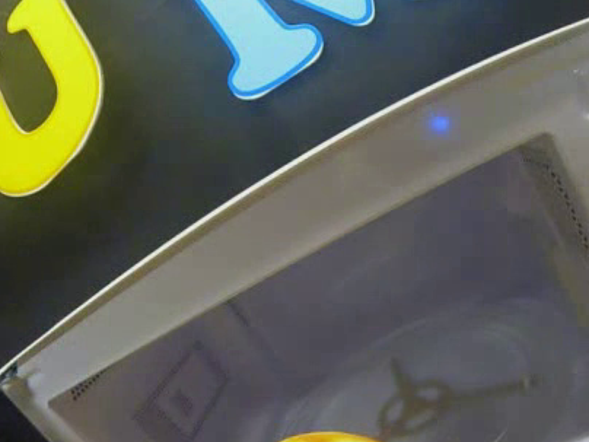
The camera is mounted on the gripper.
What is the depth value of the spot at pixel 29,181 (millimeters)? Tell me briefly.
The distance between the lens and the spot at pixel 29,181 is 591 millimeters.
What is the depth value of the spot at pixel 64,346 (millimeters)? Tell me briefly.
The distance between the lens and the spot at pixel 64,346 is 181 millimeters.
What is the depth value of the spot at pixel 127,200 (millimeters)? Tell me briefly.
The distance between the lens and the spot at pixel 127,200 is 560 millimeters.
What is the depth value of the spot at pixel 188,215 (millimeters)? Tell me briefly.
The distance between the lens and the spot at pixel 188,215 is 546 millimeters.
